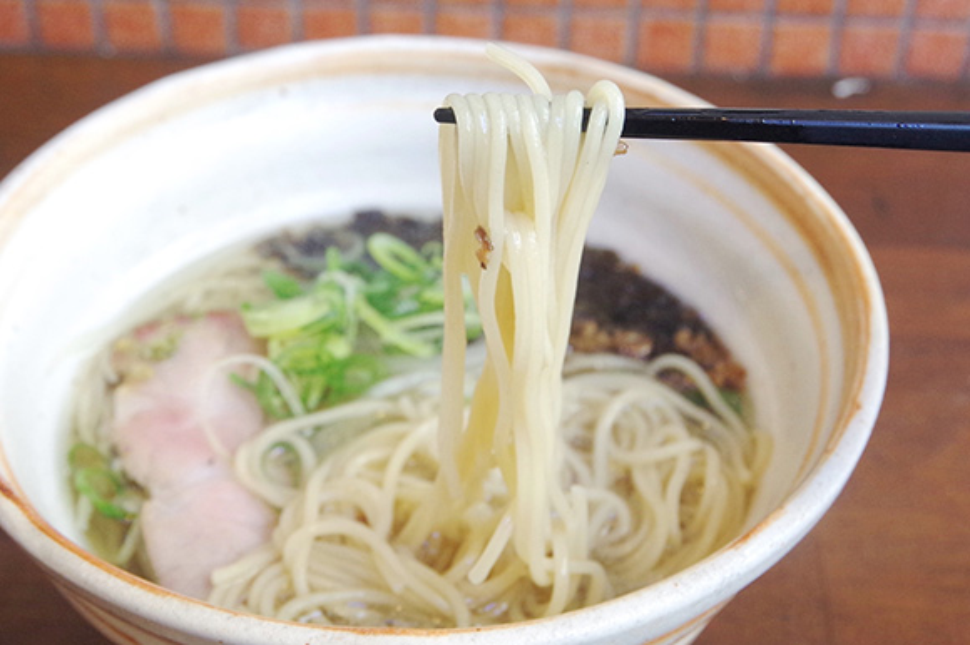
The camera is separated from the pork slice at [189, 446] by 31.2 cm.
